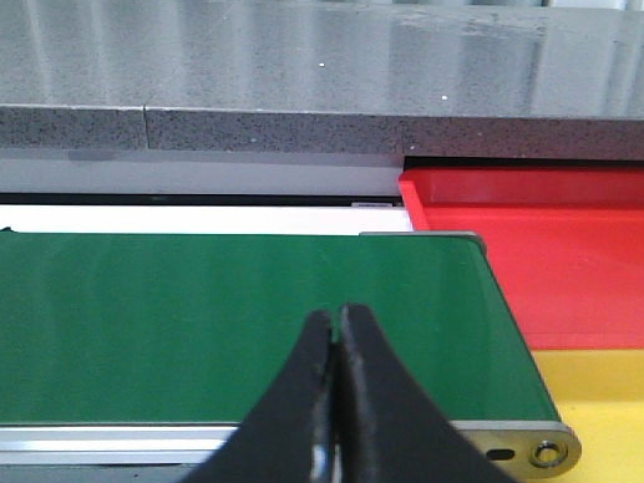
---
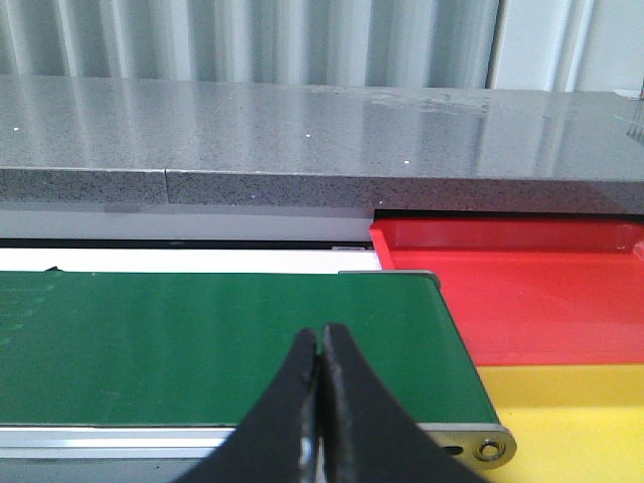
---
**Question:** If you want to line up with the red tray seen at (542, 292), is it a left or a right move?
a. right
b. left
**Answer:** a. right

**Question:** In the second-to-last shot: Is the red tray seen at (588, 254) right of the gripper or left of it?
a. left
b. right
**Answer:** b. right

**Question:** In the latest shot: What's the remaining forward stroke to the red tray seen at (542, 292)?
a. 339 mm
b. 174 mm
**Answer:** a. 339 mm

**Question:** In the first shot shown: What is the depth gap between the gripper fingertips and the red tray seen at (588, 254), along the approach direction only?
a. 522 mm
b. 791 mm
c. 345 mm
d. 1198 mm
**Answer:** c. 345 mm

